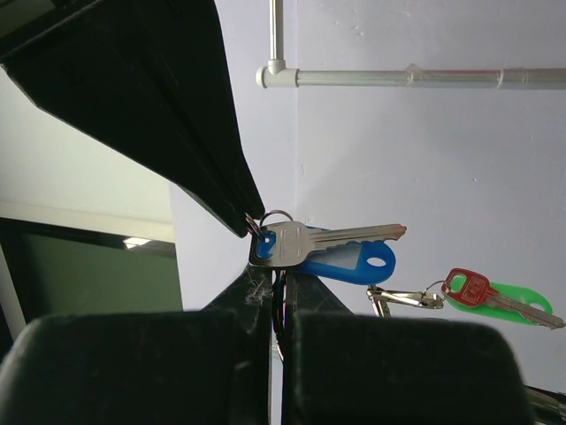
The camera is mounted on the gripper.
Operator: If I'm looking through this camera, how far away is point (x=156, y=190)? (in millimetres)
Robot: 1033 millimetres.
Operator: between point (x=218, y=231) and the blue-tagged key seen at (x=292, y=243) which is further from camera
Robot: Point (x=218, y=231) is the more distant one.
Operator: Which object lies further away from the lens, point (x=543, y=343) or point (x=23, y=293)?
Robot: Looks like point (x=23, y=293).
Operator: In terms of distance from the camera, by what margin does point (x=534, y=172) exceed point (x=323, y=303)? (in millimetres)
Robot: Point (x=534, y=172) is 517 millimetres farther back.
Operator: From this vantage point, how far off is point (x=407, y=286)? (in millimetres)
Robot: Point (x=407, y=286) sits about 756 millimetres away.
